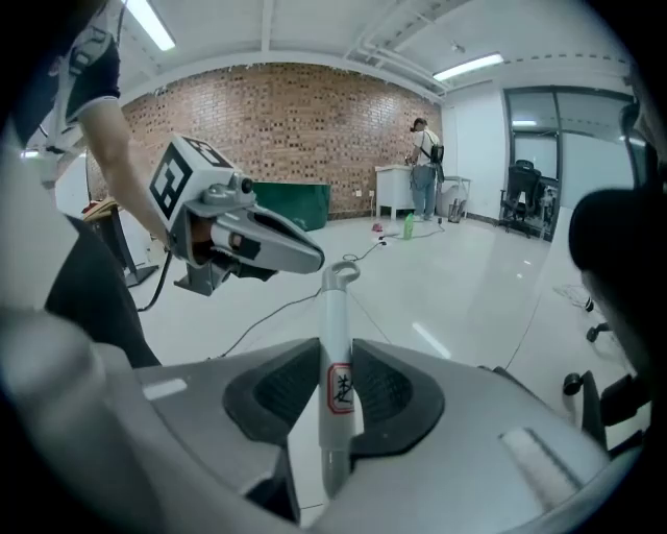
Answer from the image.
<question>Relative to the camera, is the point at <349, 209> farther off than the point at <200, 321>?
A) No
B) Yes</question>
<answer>B</answer>
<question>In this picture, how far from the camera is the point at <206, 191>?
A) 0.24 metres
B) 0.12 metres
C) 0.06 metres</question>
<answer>B</answer>
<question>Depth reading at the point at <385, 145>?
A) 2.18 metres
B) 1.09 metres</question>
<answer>A</answer>
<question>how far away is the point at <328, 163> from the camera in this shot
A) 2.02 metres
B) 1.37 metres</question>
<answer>A</answer>
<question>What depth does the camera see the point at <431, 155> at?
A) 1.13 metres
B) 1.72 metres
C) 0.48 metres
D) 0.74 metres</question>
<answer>B</answer>
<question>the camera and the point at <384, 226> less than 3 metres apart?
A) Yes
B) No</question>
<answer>A</answer>
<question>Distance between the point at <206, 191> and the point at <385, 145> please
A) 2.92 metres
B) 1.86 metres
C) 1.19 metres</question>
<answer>A</answer>
